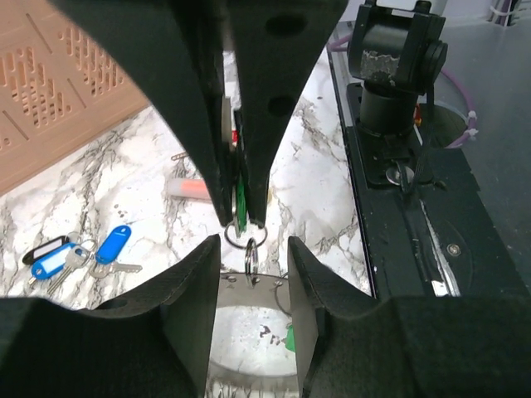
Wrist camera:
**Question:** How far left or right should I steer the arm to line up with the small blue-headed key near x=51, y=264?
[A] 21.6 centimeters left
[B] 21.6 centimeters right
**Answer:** A

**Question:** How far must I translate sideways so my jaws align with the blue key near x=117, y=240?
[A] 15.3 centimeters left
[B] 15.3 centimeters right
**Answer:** A

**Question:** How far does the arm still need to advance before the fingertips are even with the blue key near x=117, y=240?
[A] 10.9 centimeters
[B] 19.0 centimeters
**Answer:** A

